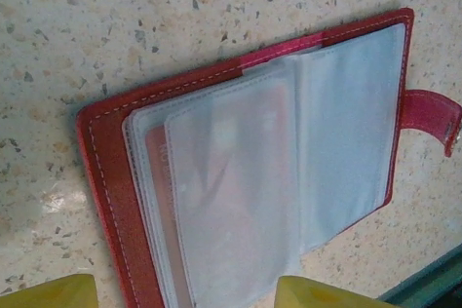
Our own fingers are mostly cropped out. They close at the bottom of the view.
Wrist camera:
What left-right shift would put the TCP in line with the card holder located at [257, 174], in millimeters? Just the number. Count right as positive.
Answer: +26
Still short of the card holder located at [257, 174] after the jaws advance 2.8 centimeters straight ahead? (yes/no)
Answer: yes
